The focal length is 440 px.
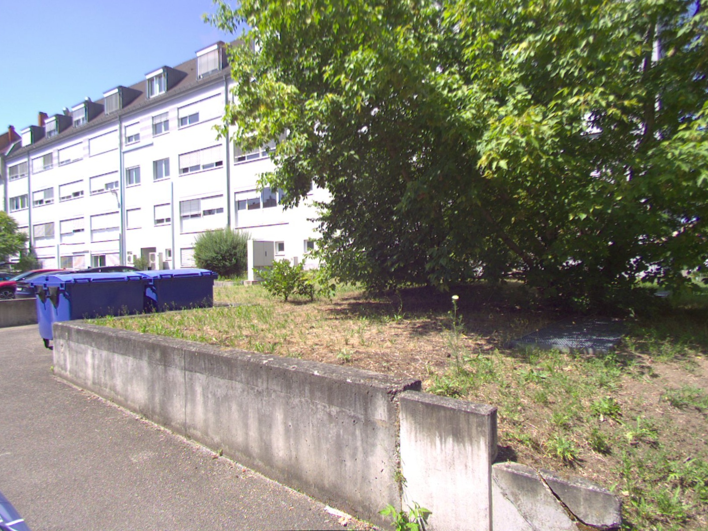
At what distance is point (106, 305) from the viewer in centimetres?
631

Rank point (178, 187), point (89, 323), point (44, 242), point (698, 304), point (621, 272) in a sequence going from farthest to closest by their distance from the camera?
point (44, 242)
point (178, 187)
point (698, 304)
point (621, 272)
point (89, 323)

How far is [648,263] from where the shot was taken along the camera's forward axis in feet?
17.7

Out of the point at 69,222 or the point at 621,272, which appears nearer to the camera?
the point at 621,272

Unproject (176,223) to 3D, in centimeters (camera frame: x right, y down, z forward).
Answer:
(-1191, -273, 2894)

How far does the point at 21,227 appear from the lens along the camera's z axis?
4163 cm

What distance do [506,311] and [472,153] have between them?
2.57 meters

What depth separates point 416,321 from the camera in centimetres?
498

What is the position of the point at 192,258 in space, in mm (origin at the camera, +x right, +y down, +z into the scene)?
(-9105, -370, 24371)

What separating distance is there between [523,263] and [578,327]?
107cm

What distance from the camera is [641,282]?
17.8ft

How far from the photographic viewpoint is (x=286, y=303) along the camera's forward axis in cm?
773

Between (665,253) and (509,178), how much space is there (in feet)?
5.71

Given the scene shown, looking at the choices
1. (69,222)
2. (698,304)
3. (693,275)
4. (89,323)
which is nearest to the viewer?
(693,275)

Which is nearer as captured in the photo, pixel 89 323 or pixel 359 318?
pixel 359 318

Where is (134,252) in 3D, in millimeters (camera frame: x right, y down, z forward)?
(-16085, -930, 31490)

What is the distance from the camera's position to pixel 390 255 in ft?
20.6

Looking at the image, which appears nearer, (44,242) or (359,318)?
(359,318)

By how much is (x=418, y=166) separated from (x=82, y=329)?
4.49 m

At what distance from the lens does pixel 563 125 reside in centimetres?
310

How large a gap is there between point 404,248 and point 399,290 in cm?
69

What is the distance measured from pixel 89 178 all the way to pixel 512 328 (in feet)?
127

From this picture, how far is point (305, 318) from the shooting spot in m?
5.61
